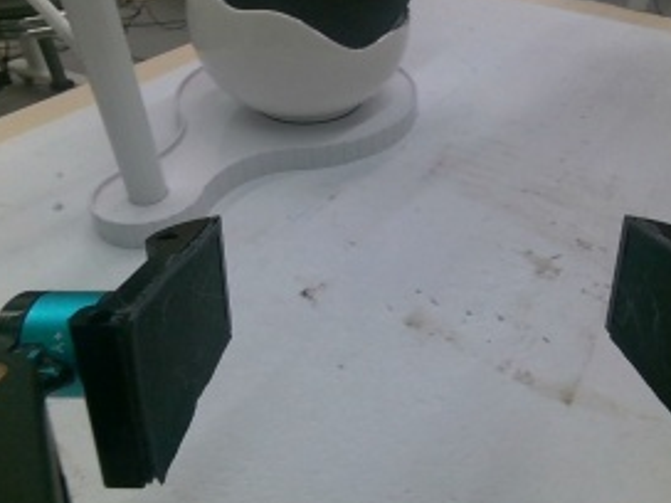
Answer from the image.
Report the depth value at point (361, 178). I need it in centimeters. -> ~31.8 cm
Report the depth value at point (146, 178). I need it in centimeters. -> ~27.6 cm
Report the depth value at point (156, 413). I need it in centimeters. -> ~7.7 cm
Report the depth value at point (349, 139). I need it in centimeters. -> ~32.6 cm
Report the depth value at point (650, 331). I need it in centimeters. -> ~9.2 cm
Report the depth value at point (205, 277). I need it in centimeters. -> ~9.6 cm
